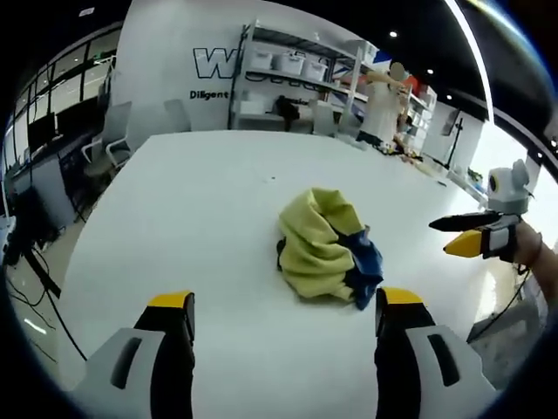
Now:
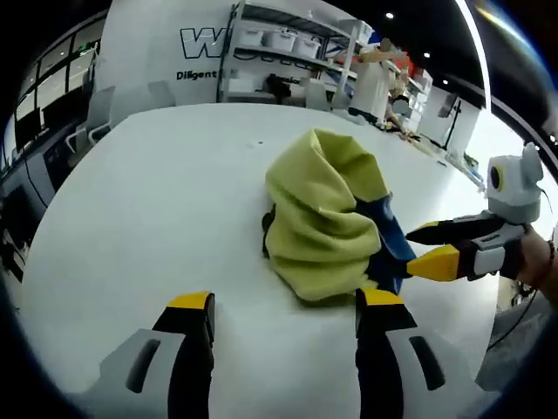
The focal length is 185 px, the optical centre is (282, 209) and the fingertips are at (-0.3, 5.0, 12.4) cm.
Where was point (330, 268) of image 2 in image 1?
[319, 277]
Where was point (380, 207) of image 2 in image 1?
[357, 238]
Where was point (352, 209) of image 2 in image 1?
[335, 241]
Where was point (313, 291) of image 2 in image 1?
[309, 291]
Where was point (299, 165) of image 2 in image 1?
[300, 214]
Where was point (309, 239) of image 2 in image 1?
[306, 259]
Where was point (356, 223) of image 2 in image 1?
[335, 251]
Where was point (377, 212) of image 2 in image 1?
[354, 242]
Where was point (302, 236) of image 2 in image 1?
[302, 257]
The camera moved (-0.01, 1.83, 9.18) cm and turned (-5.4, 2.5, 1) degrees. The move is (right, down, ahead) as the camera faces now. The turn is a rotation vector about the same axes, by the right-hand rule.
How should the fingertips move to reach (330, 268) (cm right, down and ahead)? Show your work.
Same point in image 1: (319, 277)
Lens distortion: small
Without the rotation = (319, 277) rotated by (5.4, -2.5, -1) degrees = (311, 257)
Disparity in x = 311 − 330 = -19 px
Pixels from centre = 311 − 282 = 29 px
Depth = (focal length × move right − pixels from centre × move ahead) ÷ disparity = (185 × (-0.01) − 29 × 9.18) ÷ (-19) = (-1.85 − 266.22) ÷ (-19) = -268.07 ÷ (-19) = 14.1 cm
Right of the camera ≈ 3.8 cm
Down from the camera ≈ 4.8 cm
From the fingertips = (right, down, depth) − fingertips = (3.8, 4.8, 14.1) − (-0.3, 5.0, 12.4) = (4.1, -0.2, 1.7) cm
Between the fingers? no
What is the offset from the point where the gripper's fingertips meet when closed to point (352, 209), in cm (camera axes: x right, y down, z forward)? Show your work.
Same point in image 1: (335, 241)
Lens distortion: small
Without the rotation = (335, 241) rotated by (5.4, -2.5, -1) degrees = (326, 222)
Disparity in x = 326 − 352 = -26 px
Pixels from centre = 326 − 282 = 44 px
Depth = (focal length × move right − pixels from centre × move ahead) ÷ disparity = (185 × (-0.01) − 44 × 9.18) ÷ (-26) = (-1.85 − 403.92) ÷ (-26) = -405.77 ÷ (-26) = 15.6 cm
Right of the camera ≈ 6.2 cm
Down from the camera ≈ 0.1 cm
From the fingertips = (right, down, depth) − fingertips = (6.2, 0.1, 15.6) − (-0.3, 5.0, 12.4) = (6.5, -4.9, 3.2) cm
Between the fingers? no
